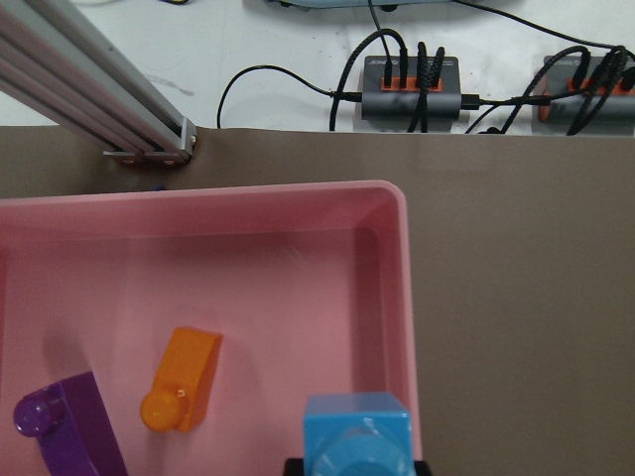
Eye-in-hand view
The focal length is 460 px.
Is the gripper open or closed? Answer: Closed around a block
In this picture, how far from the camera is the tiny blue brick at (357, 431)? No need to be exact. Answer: 14 centimeters.
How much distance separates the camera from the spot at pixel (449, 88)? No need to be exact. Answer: 44 centimeters.
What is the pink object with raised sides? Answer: A shallow plastic tray
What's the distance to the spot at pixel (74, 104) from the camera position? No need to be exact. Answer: 27 centimeters.
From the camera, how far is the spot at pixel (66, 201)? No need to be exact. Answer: 27 centimeters.
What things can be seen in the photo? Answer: A pink tray, purple, orange and blue toy blocks, a metal post, a brown table surface, and grey boxes with black cables.
